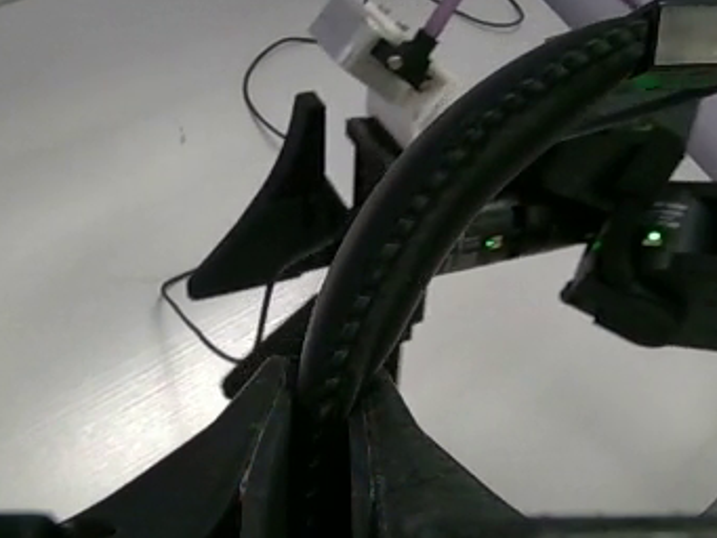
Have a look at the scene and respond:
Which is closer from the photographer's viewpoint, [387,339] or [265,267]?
[387,339]

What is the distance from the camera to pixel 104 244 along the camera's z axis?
0.64 meters

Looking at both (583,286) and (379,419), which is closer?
(379,419)

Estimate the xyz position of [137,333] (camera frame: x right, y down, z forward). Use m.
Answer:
(-0.165, 0.048, 0.614)

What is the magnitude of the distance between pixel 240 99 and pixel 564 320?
1.143ft

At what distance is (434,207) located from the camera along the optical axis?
117 millimetres

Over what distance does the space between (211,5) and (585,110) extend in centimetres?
72.3

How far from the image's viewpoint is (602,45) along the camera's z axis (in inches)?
4.73

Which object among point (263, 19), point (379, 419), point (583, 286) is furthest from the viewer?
point (263, 19)

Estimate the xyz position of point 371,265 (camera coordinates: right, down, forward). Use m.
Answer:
(0.002, 0.000, 0.117)

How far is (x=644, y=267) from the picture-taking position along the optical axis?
388 millimetres

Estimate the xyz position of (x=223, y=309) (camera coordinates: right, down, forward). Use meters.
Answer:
(-0.105, 0.032, 0.640)

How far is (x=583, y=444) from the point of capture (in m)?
0.67

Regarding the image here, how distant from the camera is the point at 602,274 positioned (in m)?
0.40

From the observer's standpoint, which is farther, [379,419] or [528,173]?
[528,173]

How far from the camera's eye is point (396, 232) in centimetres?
11.7

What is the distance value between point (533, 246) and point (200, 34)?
474 mm

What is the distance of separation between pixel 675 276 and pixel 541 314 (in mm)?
339

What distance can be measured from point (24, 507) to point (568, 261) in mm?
495

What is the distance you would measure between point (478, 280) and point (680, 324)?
0.33 m

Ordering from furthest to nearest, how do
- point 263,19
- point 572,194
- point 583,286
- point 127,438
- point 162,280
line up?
point 263,19 → point 162,280 → point 127,438 → point 583,286 → point 572,194

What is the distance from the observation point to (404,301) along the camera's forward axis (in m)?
0.12

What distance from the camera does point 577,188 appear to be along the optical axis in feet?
1.23
